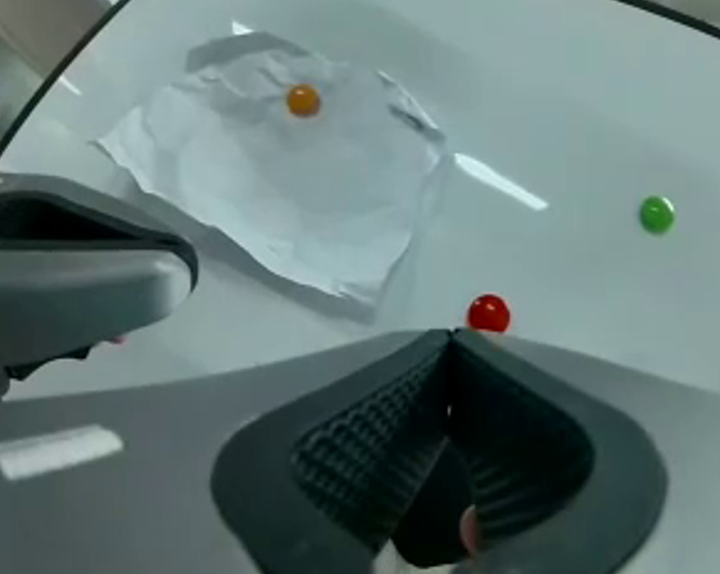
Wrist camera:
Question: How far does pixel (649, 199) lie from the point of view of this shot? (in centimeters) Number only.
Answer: 24.8

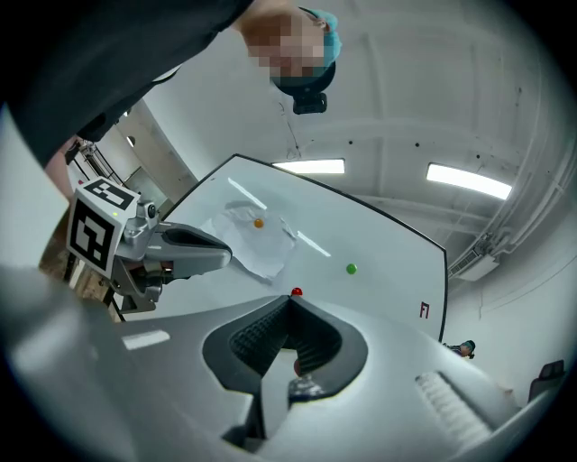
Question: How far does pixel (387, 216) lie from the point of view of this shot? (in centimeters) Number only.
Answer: 51.1

